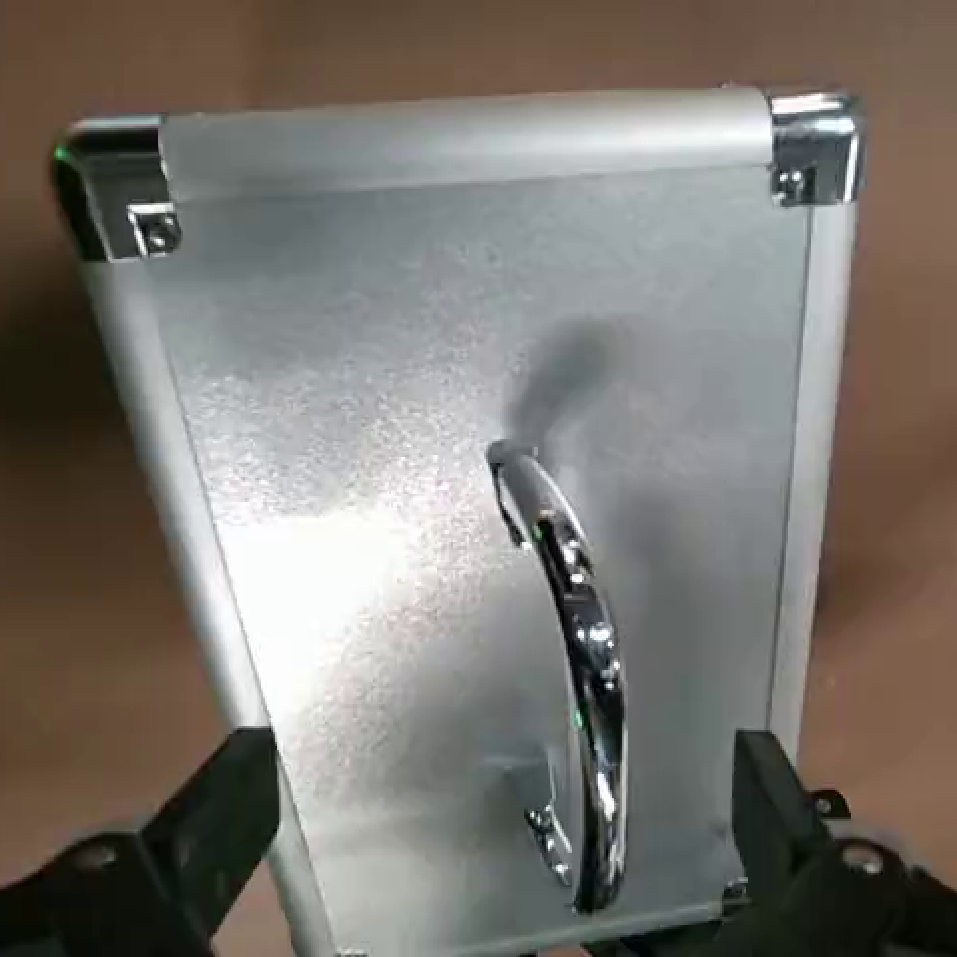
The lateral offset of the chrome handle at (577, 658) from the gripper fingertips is 1.3 centimeters right.
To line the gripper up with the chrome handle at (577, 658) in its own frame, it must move 2.2 centimeters up.
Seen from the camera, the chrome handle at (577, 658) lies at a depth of 14.0 centimeters.
